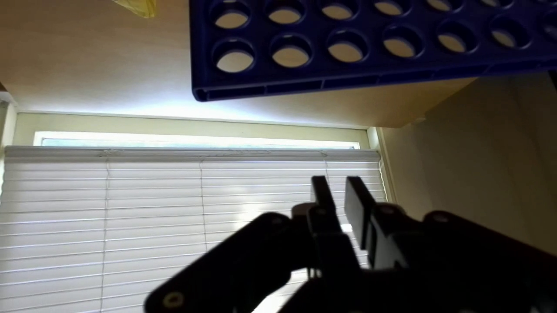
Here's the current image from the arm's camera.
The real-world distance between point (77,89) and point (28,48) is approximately 12 cm.
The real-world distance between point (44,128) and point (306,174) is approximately 60 cm.
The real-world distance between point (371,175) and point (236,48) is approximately 73 cm.
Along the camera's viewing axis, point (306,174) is 84 cm out.
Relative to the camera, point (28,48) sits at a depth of 48 cm.
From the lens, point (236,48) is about 20 cm away.
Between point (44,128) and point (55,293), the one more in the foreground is point (55,293).
